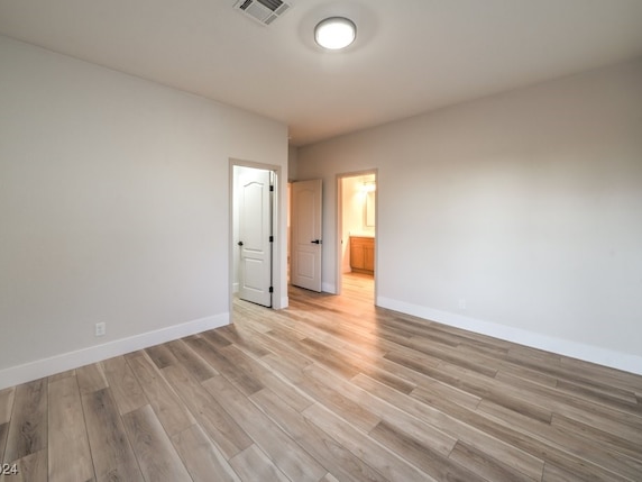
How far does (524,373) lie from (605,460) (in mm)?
963

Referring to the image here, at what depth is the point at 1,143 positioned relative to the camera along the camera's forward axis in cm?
215

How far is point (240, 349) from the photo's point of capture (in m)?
2.93

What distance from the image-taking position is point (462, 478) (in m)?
1.52

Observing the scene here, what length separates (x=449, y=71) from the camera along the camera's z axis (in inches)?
110

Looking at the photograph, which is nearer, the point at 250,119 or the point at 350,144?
the point at 250,119

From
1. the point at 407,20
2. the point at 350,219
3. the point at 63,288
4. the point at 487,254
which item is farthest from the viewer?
the point at 350,219

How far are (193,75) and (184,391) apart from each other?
9.76ft

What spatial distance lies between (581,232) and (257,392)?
346cm

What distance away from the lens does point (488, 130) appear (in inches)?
133

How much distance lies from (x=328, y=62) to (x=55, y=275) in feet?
10.3

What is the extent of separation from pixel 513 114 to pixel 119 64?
4151 mm

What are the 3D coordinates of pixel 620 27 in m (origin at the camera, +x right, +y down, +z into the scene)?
(2.28, -1.63, 2.19)

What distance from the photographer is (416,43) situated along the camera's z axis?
2.33 metres

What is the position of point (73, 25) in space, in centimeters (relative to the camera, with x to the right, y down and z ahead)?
(-188, -164, 205)

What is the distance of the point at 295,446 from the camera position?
169 centimetres

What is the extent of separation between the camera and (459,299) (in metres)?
3.69

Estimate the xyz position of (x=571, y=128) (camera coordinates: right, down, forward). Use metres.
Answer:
(2.55, -1.14, 2.89)

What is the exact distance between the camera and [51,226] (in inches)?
92.9

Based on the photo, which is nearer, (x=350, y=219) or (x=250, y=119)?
(x=250, y=119)

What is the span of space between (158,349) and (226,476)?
73.2 inches

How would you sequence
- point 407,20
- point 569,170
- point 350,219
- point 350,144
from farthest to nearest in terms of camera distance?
point 350,219
point 350,144
point 569,170
point 407,20

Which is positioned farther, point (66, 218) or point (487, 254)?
point (487, 254)
